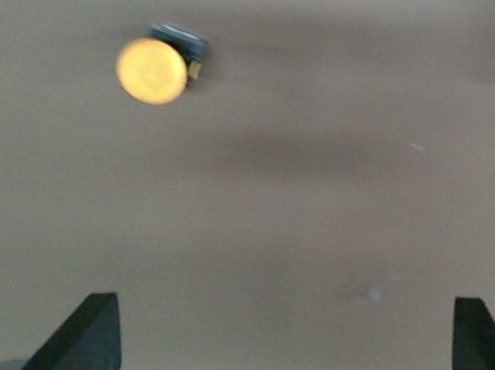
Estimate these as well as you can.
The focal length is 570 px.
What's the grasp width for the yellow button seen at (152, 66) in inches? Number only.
1.6
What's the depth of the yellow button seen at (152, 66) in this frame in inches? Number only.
13.5
